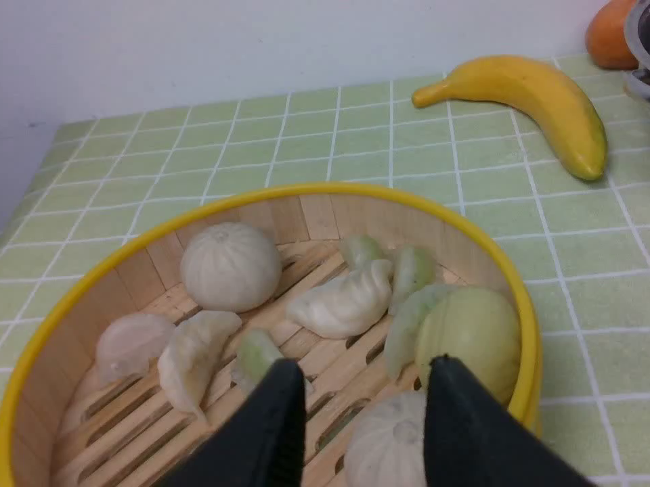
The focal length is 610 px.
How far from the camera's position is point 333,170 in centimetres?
46.3

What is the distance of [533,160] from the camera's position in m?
0.427

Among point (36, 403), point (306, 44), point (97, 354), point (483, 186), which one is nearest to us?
point (36, 403)

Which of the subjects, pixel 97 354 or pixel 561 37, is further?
pixel 561 37

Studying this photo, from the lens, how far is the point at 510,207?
15.37 inches

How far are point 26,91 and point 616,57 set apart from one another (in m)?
0.528

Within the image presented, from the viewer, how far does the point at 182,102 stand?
0.595m

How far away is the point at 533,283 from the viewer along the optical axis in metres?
0.333

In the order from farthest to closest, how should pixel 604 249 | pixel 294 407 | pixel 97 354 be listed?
pixel 604 249, pixel 97 354, pixel 294 407

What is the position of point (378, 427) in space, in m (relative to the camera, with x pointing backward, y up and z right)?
(-0.209, -0.063, 0.019)

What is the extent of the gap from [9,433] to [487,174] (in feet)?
1.052

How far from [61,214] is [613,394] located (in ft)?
1.316

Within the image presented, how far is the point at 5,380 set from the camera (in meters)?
0.347

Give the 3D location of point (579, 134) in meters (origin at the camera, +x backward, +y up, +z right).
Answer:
(-0.400, 0.072, 0.169)

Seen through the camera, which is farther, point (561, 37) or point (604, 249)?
point (561, 37)

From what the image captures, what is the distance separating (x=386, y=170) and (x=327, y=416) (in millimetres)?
231

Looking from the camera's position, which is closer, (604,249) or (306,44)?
(604,249)

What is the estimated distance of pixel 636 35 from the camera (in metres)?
0.391

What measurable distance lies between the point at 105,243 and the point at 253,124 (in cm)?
17.3

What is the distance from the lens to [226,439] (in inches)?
3.33

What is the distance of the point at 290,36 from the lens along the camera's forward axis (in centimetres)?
54.7

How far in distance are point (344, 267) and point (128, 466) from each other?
5.88 inches

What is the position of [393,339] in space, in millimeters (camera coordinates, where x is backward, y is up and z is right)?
(-274, -43, 31)
